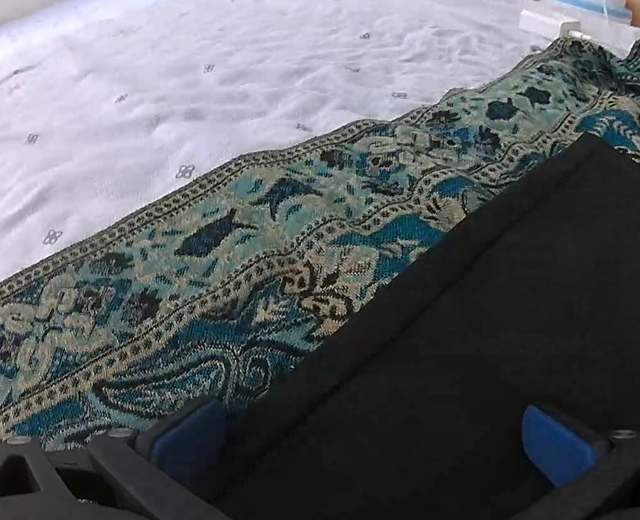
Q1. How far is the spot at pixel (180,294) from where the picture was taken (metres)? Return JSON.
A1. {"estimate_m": 0.186}

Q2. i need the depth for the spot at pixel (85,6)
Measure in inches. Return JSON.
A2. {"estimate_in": 30.9}

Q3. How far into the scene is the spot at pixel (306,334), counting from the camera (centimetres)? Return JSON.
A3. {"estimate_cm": 16.9}

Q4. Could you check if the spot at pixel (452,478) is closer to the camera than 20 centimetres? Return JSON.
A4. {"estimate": true}

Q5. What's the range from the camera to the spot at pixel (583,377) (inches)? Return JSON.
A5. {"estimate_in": 5.3}

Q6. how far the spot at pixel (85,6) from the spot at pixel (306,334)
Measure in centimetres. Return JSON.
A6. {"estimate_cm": 95.4}

